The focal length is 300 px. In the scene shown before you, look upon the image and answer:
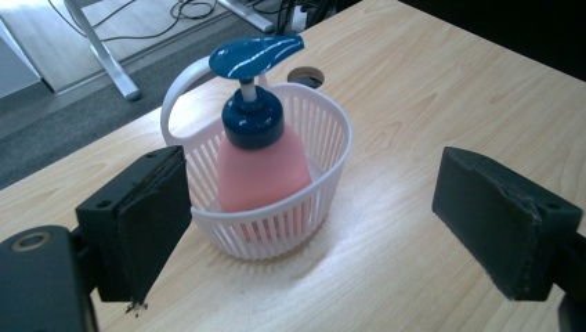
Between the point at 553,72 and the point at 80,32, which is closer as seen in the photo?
the point at 553,72

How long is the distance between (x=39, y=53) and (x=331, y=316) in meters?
2.023

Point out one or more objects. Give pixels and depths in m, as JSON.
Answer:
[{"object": "pink soap bottle", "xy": [263, 166], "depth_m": 0.191}]

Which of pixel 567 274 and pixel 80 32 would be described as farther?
pixel 80 32

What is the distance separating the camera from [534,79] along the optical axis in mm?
377

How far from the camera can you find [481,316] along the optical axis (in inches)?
8.98

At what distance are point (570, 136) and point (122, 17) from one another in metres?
2.098

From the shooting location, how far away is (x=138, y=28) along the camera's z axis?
5.477ft

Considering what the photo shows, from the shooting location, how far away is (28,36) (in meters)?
1.641

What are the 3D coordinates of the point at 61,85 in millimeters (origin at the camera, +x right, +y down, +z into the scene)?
(-1095, -384, 1406)

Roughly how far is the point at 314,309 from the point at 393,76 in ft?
0.983

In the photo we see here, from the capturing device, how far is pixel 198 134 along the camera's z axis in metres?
0.222

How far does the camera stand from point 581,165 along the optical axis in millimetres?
302

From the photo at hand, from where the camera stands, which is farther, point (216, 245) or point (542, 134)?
point (542, 134)

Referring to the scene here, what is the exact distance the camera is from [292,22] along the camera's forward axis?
5.202 feet

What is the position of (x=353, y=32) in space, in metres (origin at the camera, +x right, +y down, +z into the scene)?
(0.091, -0.202, 0.452)

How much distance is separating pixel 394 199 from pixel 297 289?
0.124 meters

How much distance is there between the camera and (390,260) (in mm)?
254
